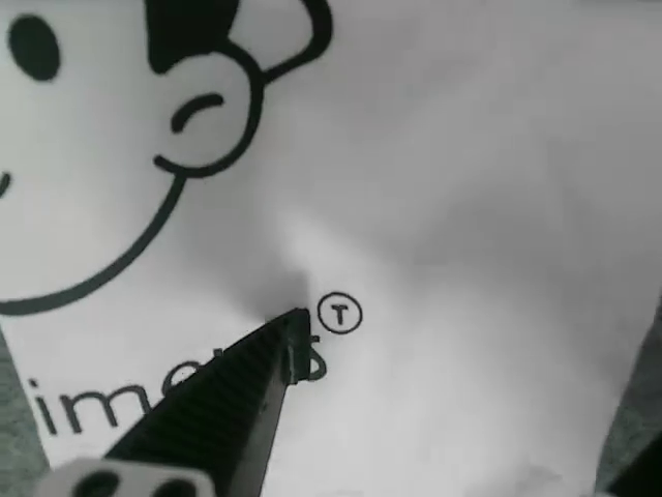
Input: What depth would a depth sensor at the camera report for the white shirt near [444, 206]? I need it in inches.
Output: 5.1 inches
Input: When you look at this picture and think about how far things are from the camera, which would you say is nearer, point [72, 442] or point [284, 340]?
Output: point [284, 340]
Input: Which of point [327, 470] and point [548, 62] is at the front, depth-wise?
Output: point [548, 62]
Input: How far off is point [151, 175] from whoever took this picture? I need it in inches.
Output: 4.9 inches
Input: Kindly provide the distance between point [72, 442] and point [29, 135]. I need it in inches.
Output: 3.9 inches
Input: For this photo, is point [186, 367] or point [29, 135] closer to the camera?
Output: point [29, 135]
Input: how far apart point [151, 175] and the white shirt near [444, 206]
I need it in inches.
Output: 3.1 inches
Input: Using depth, how far is point [284, 340] from point [186, 367]? I need it in inches.
Output: 1.5 inches
